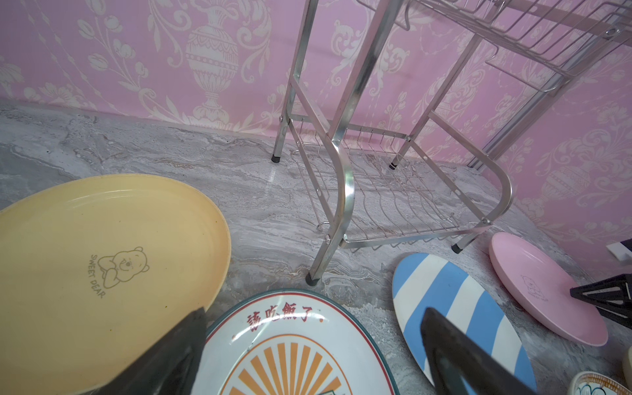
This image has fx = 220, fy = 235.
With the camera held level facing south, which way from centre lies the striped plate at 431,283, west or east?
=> west
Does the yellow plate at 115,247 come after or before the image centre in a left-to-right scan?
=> before
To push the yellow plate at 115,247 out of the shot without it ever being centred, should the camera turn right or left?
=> right
